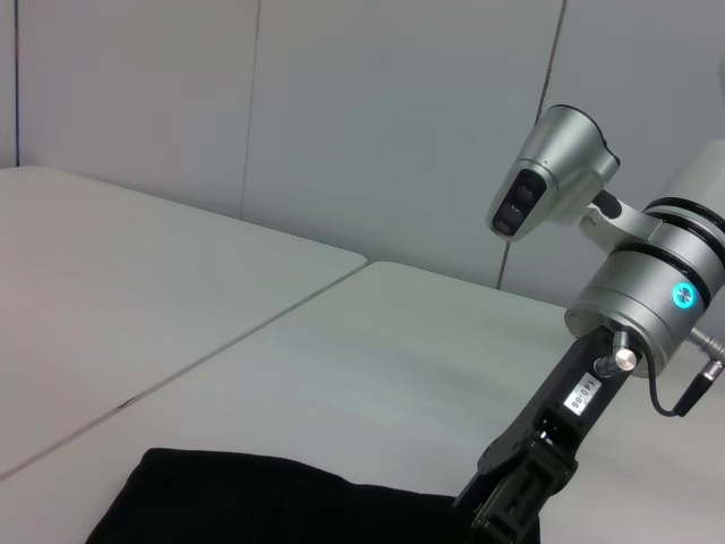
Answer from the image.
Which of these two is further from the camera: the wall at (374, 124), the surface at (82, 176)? surface at (82, 176)
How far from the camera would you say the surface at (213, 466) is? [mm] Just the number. 420
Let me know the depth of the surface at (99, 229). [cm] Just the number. 83.6
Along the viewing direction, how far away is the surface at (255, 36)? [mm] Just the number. 906
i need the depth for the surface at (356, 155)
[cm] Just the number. 90.1
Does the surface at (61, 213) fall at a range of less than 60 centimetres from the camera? No.
